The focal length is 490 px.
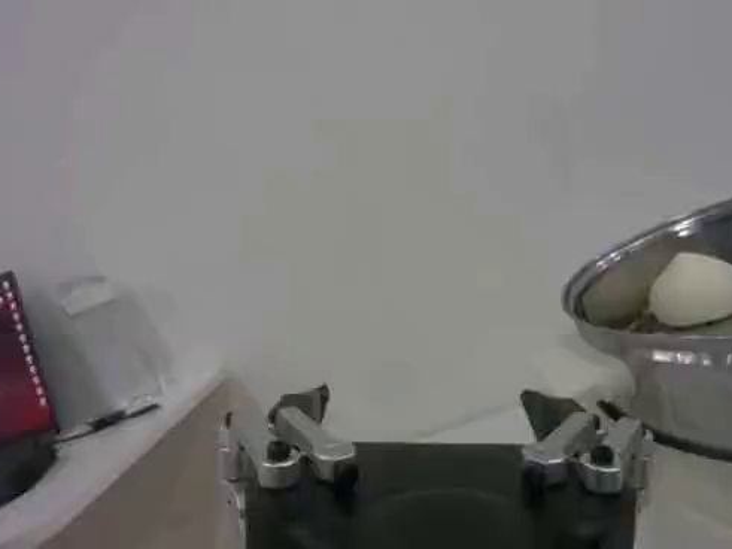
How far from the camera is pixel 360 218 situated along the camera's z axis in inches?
27.55

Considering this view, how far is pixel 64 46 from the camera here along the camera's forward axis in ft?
2.40

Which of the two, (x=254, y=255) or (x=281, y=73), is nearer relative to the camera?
(x=281, y=73)

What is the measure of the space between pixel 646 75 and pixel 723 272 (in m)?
0.32

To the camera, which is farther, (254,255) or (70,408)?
(70,408)

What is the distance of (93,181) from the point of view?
76.6 centimetres

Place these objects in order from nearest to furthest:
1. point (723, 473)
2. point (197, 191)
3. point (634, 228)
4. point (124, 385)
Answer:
point (723, 473) < point (634, 228) < point (197, 191) < point (124, 385)

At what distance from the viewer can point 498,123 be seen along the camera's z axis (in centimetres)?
63.3

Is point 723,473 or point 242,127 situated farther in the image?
point 242,127

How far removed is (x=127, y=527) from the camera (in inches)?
22.67

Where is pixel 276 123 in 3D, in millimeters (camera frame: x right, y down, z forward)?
(-123, -210, 694)

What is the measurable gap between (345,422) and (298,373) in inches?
4.17

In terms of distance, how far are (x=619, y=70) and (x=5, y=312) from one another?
3.138 feet

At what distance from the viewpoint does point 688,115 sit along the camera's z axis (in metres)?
0.58

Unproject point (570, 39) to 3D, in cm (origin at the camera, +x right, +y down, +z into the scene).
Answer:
(25.5, -29.2, 59.2)

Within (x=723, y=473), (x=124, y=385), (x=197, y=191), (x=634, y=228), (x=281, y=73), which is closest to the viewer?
(x=723, y=473)

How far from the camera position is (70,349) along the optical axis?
0.83 metres

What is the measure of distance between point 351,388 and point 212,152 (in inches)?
15.84

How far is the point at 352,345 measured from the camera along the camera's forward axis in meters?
0.74

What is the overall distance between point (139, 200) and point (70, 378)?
326mm

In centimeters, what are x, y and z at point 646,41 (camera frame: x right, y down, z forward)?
(34.2, -28.4, 57.1)

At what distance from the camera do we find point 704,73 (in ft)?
1.85

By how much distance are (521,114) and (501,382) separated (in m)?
0.38
